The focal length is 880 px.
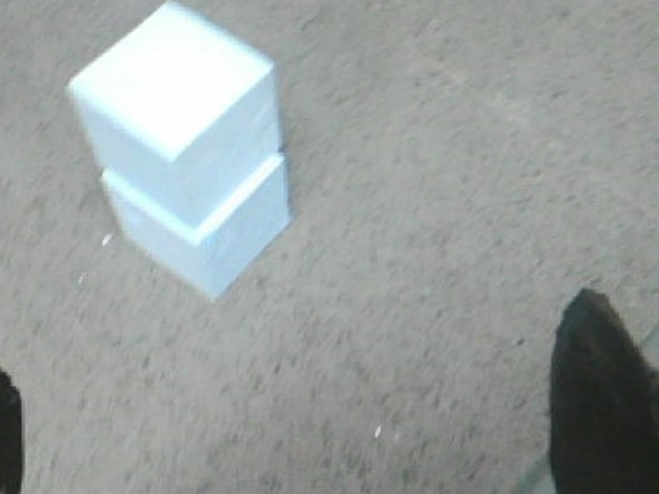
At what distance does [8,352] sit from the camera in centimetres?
41.6

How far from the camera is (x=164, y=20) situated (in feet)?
1.19

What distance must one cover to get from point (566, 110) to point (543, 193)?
0.06 meters

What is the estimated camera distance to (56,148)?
47.4 centimetres

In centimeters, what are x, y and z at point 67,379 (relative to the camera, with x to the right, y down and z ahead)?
(-12.2, 6.2, 41.0)

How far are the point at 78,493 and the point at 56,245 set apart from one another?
0.12 m

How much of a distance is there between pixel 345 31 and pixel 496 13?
0.297 feet

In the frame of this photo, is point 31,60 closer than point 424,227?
No

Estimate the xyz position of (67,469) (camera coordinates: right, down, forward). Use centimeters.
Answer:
(-11.5, 9.8, 39.1)

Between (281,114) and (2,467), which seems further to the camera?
(281,114)

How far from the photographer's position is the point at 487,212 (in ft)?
1.49

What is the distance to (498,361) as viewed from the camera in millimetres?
415

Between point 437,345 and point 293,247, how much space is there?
0.09 meters

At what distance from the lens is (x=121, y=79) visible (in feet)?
1.13

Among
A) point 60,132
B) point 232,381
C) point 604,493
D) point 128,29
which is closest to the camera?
point 604,493

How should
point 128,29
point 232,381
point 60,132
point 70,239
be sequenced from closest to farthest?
point 232,381
point 70,239
point 60,132
point 128,29

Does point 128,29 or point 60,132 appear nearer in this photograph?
point 60,132

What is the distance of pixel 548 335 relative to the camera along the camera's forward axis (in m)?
0.42

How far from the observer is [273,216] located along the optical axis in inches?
16.91

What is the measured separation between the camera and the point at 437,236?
0.45m

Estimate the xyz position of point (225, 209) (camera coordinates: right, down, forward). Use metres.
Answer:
(-0.046, -0.017, 0.386)

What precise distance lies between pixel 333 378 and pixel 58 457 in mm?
127

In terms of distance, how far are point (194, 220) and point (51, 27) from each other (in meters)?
0.21
